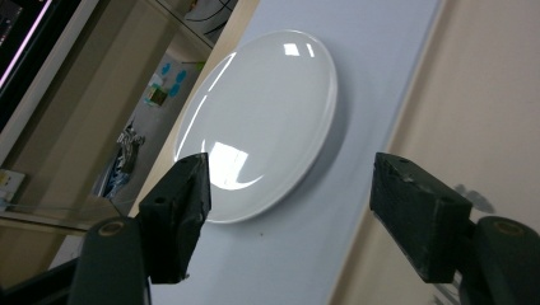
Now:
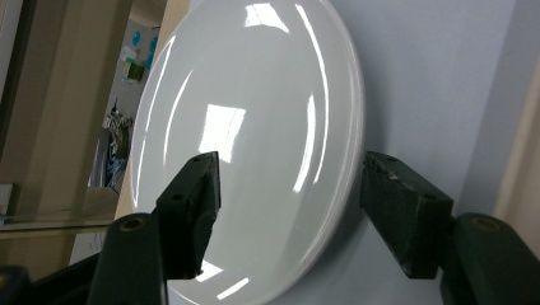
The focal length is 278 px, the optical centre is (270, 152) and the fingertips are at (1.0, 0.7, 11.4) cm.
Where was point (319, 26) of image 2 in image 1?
[319, 60]
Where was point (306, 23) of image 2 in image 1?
[312, 57]
